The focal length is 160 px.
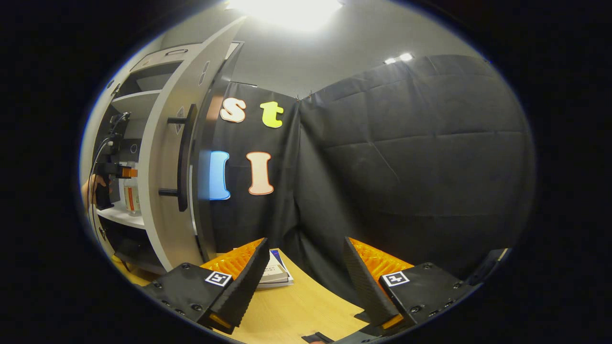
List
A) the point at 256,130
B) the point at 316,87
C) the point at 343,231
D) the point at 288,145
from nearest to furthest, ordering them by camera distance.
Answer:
1. the point at 343,231
2. the point at 256,130
3. the point at 288,145
4. the point at 316,87

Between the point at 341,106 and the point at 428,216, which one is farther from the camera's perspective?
the point at 341,106

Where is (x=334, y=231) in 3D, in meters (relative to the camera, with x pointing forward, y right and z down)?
(0.816, 0.167, 0.373)

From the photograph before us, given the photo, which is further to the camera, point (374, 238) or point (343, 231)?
point (343, 231)

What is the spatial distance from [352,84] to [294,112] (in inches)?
22.08

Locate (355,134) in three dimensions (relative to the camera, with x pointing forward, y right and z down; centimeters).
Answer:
(79.3, 27.3, -25.7)

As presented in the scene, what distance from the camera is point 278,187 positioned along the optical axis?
102.9 centimetres

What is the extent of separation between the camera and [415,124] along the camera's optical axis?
54.4cm

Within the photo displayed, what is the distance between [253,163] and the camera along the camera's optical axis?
3.073 feet

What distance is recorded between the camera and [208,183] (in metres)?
0.56

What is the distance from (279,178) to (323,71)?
145.7 centimetres

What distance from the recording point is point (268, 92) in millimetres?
1084

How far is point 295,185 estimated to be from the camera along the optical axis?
1077 millimetres

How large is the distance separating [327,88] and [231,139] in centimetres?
84.4

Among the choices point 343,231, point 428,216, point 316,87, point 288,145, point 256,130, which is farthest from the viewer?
point 316,87

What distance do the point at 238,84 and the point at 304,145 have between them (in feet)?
2.56

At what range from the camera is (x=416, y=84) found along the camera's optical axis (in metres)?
0.51

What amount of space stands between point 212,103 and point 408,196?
850 millimetres

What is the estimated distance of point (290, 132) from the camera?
45.20 inches

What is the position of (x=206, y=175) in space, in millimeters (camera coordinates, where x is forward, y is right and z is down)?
(502, -388, -1)

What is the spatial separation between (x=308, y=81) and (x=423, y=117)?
1.30 metres

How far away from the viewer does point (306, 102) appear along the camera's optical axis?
1155 mm

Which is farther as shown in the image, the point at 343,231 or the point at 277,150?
the point at 277,150
